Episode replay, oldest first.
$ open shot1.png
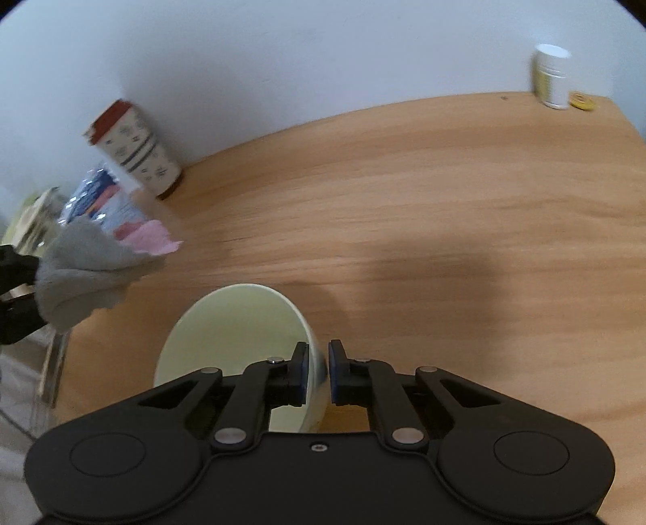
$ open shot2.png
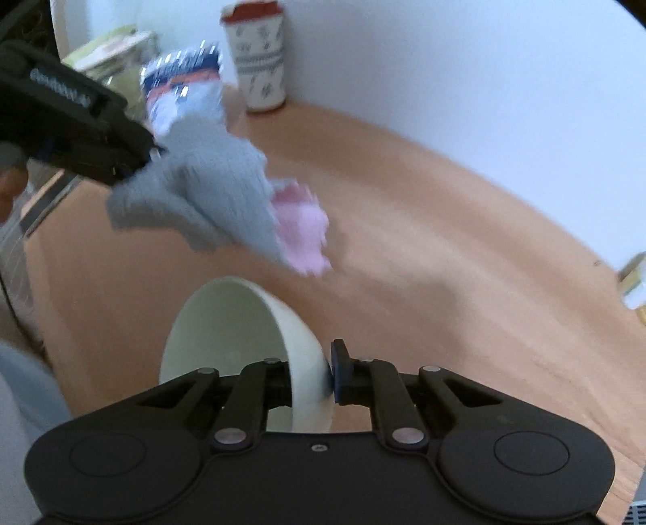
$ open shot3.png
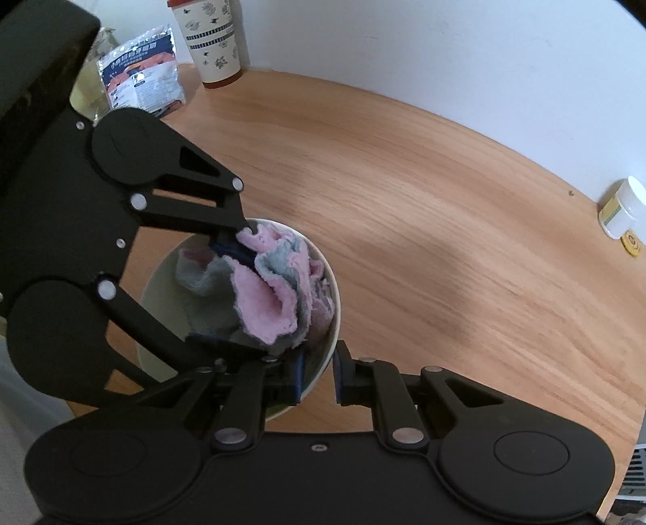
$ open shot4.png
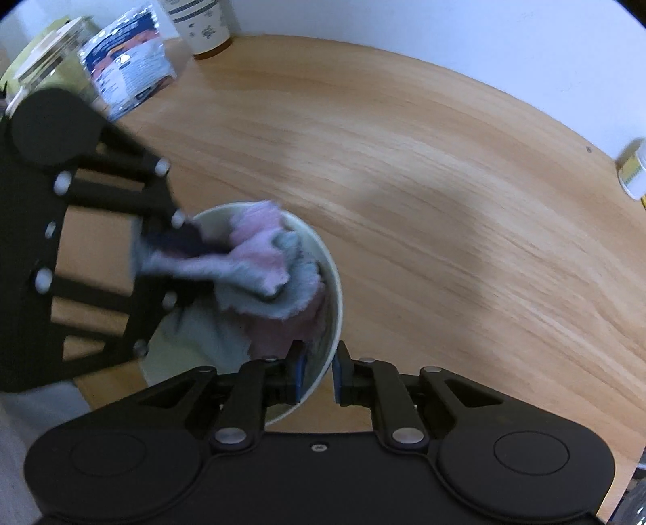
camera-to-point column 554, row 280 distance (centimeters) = 18
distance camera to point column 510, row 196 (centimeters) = 20
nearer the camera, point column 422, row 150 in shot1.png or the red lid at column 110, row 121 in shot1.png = point column 422, row 150 in shot1.png
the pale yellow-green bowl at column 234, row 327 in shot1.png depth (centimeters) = 16
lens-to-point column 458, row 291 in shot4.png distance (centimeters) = 19
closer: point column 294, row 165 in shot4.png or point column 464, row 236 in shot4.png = point column 464, row 236 in shot4.png
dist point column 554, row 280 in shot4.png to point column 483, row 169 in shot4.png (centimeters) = 11
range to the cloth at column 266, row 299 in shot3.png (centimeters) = 12
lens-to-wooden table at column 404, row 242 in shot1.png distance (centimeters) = 21
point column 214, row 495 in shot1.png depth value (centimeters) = 4
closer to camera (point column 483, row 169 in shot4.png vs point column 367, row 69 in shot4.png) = point column 483, row 169 in shot4.png
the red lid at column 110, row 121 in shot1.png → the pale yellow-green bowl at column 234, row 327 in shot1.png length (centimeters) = 38
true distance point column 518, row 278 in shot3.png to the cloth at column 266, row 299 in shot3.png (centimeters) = 20
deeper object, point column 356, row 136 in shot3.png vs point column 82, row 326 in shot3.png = point column 356, row 136 in shot3.png
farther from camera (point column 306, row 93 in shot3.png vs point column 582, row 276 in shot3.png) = point column 306, row 93 in shot3.png
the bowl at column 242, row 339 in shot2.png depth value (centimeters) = 15
